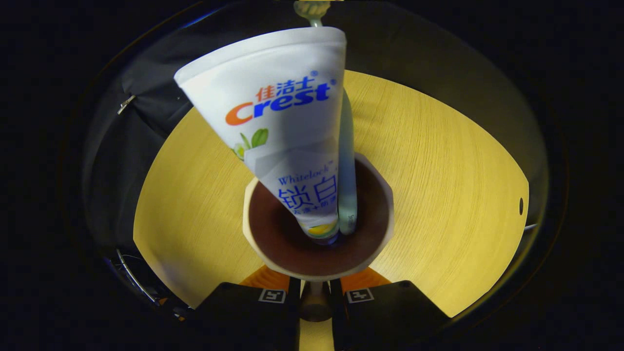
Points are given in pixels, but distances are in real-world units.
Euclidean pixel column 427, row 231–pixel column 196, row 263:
13.7 in
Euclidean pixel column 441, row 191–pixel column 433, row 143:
3.5 in
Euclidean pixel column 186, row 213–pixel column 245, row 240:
5.4 in
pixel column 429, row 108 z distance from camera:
8.3 in
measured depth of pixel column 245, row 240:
7.0 in
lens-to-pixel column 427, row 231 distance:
5.9 in
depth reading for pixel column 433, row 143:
7.4 in
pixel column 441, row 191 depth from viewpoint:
6.4 in
